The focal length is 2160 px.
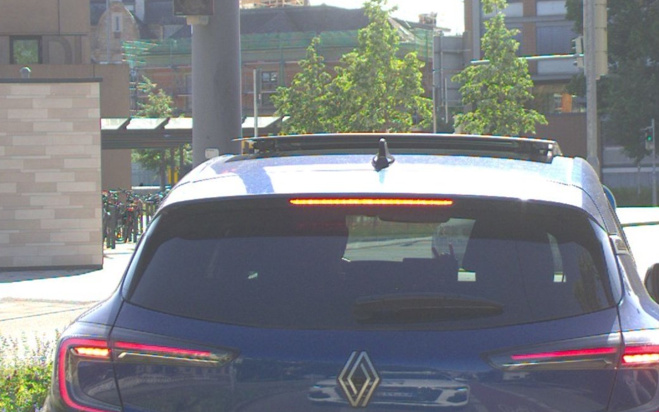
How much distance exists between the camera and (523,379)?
4.92 metres

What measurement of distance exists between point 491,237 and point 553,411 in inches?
18.5

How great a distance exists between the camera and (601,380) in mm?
4986

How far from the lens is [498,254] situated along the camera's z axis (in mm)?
5273

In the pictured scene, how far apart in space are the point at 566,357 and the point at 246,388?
74 centimetres

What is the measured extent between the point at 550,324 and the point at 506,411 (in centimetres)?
23

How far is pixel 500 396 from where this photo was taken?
493 centimetres

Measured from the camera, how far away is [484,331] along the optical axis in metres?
4.98

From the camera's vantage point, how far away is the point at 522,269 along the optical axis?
5.11m

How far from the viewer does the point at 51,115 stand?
107 ft

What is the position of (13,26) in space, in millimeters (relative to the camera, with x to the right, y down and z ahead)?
(-10217, -5752, 69894)

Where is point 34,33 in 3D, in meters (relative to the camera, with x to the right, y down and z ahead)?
(-9.61, -5.60, 70.34)

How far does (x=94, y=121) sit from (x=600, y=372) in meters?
28.0

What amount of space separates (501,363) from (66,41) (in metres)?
66.2

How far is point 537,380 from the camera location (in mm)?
5010

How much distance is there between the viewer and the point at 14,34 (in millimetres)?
69922

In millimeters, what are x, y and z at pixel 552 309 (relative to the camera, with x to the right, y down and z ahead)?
(520, 239, 5029)

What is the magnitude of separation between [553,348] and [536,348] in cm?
4
